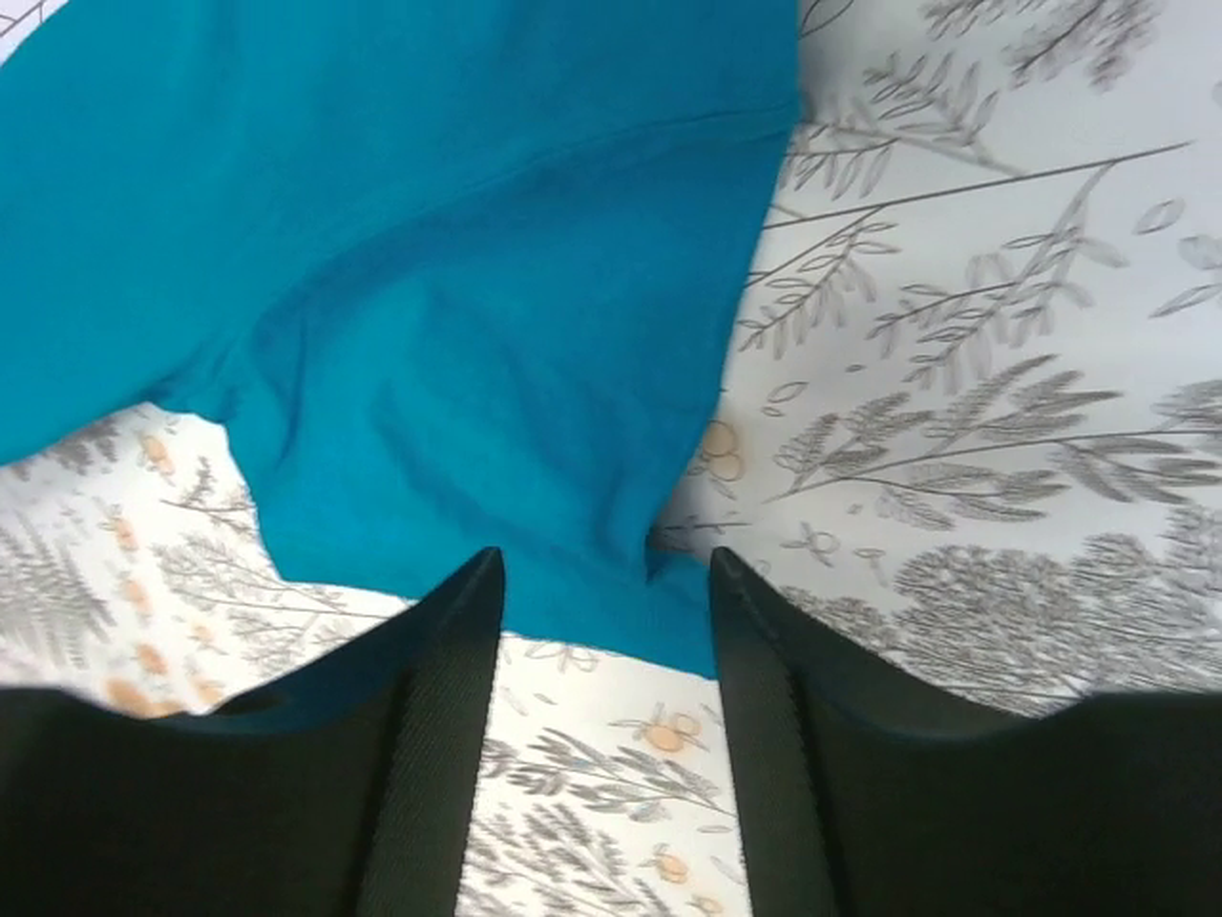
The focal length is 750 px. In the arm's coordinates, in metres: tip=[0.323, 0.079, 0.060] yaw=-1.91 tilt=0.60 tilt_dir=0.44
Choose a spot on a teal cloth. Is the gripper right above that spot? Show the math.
Teal cloth: pixel (417, 243)
Where the gripper would land: (689, 467)
Error right in the image: about -0.075 m
Error up in the image: about 0.050 m
Image right, in the arm's axes = (cos(yaw), sin(yaw)) = (cos(-1.91), sin(-1.91)) = (-0.333, -0.943)
Image up, in the arm's axes = (-sin(yaw), cos(yaw)) = (0.943, -0.333)
Move = error right * image right + error up * image up = -0.075 * (-0.333, -0.943) + 0.050 * (0.943, -0.333) = (0.072, 0.054) m
Target = tip + move = (0.323, 0.079) + (0.072, 0.054) = (0.395, 0.133) m
Length of the move = sqrt(0.072^2 + 0.054^2) = 0.090 m
Lined up (within 0.02 m)? 0.090 >= 0.02, so no
